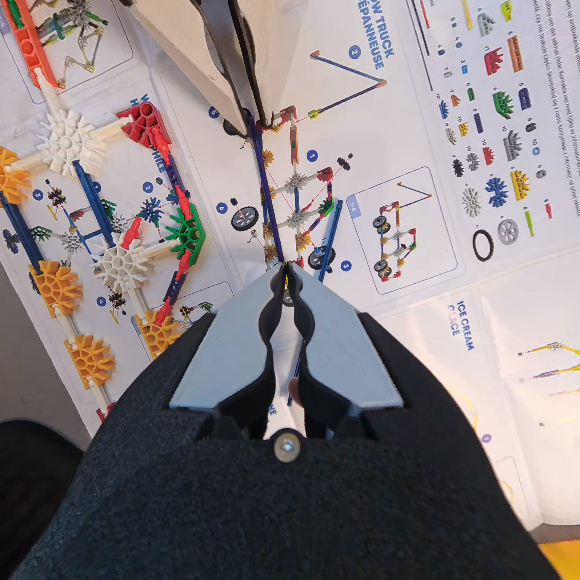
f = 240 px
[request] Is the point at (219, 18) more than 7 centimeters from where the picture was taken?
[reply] Yes.
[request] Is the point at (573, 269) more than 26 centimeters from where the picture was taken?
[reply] No.
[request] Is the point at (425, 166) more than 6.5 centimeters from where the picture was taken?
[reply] Yes.
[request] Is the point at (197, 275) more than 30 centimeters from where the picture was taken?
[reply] No.
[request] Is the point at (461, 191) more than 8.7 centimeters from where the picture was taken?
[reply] Yes.
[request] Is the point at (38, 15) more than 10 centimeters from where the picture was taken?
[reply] Yes.
